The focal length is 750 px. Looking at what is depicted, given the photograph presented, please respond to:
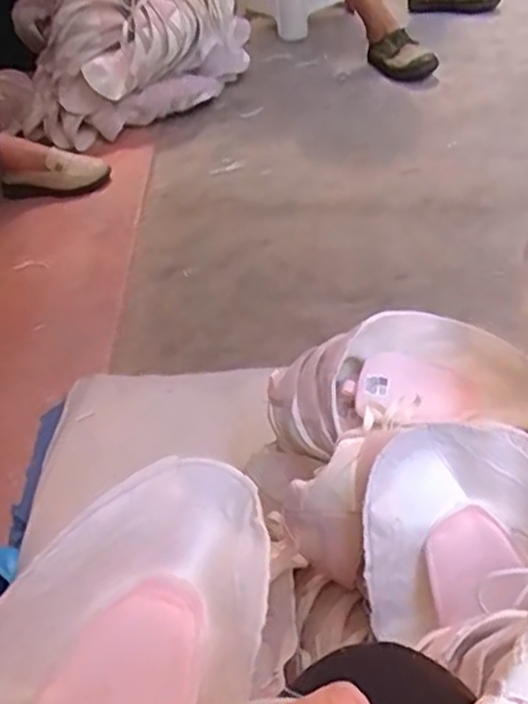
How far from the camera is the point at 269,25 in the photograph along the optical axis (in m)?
2.189

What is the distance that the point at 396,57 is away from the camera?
1801mm

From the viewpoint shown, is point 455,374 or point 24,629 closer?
point 24,629

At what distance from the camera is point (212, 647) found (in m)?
0.430

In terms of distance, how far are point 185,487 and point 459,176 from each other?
1185 millimetres

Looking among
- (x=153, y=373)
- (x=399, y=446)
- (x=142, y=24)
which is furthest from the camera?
(x=142, y=24)

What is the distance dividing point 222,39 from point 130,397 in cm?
110.3

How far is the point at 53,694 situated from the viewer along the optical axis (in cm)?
42.4

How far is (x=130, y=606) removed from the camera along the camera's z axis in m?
0.443

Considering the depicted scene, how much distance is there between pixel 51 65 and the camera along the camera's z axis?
1.692m

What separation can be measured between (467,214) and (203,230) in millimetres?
480

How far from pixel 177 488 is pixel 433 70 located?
158.6cm

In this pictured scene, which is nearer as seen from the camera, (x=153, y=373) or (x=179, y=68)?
(x=153, y=373)

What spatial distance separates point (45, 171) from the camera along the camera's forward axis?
155.6 cm

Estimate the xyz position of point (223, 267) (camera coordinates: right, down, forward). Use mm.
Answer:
(-69, -145, 1282)

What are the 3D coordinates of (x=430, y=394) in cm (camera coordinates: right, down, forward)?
(17.8, 4.5, 79.9)

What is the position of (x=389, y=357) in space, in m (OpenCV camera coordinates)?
(0.134, 0.006, 0.800)

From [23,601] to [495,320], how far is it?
0.766 metres

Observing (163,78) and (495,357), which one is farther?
(163,78)

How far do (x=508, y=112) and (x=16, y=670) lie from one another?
1604 millimetres

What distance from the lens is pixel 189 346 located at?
3.866 ft

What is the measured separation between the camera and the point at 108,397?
3.686 ft

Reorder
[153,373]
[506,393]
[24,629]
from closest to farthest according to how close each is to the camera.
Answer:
[24,629]
[506,393]
[153,373]
